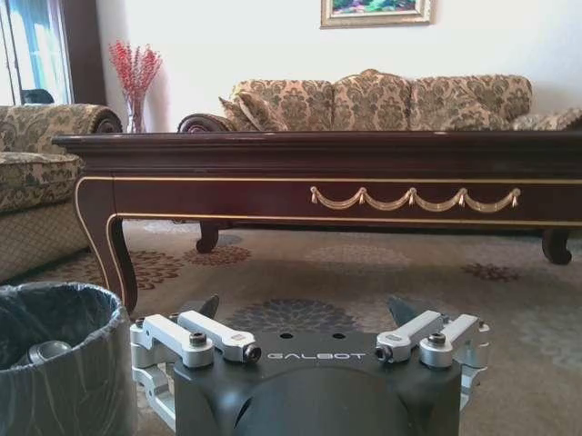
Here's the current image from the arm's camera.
Identify whichever of the spot at x=416, y=290 and the spot at x=117, y=25 lies farther from the camera. Answer in a sentence. Answer: The spot at x=117, y=25 is further.
depth from camera for the spot at x=306, y=299
Measure in feet. Tell me briefly. Answer: Around 3.8 feet.
Can you tell how far the spot at x=95, y=34 is from the camera in feet? Tell me briefly. Answer: 9.3 feet from the camera.
